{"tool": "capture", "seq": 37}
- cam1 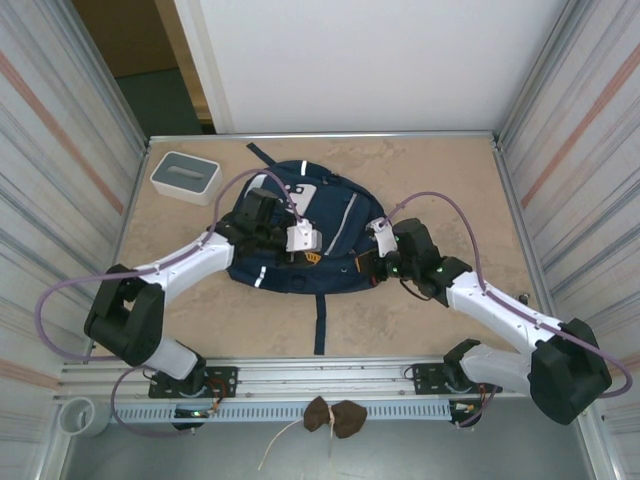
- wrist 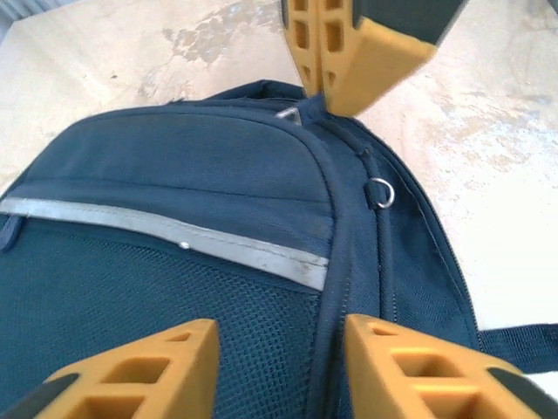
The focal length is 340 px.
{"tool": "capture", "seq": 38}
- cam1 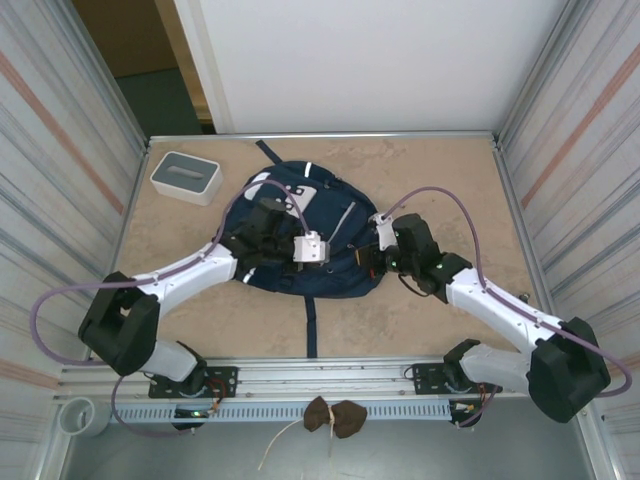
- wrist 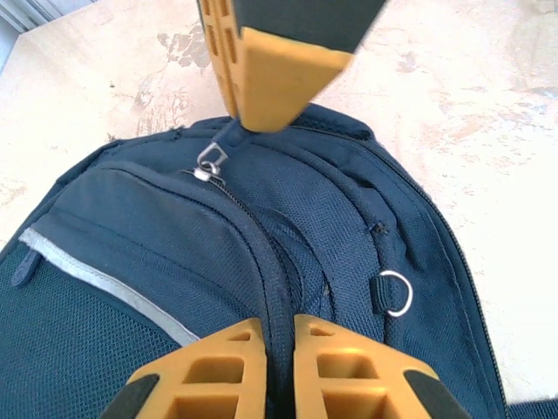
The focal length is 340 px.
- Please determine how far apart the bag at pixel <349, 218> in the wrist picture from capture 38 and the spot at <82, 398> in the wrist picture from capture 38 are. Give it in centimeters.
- ~14 cm
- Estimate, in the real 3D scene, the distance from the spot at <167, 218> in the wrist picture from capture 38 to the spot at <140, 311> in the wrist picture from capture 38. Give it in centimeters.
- About 4 cm, straight-line.
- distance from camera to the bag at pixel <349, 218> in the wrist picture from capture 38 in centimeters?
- Looks like 14 cm.
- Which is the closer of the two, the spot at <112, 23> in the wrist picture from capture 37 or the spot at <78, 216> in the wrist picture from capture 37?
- The spot at <78, 216> in the wrist picture from capture 37 sits closer.
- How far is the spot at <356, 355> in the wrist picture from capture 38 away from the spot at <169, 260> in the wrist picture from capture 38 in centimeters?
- About 10 cm, straight-line.
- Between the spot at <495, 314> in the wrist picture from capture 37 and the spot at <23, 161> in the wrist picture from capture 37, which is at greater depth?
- The spot at <23, 161> in the wrist picture from capture 37 is further.
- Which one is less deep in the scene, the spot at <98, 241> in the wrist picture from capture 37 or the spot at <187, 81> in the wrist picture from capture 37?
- The spot at <98, 241> in the wrist picture from capture 37, I think.
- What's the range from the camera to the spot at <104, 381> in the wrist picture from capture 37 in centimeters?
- That's 6 cm.
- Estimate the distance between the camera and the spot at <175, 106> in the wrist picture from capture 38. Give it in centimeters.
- Somewhere near 36 cm.
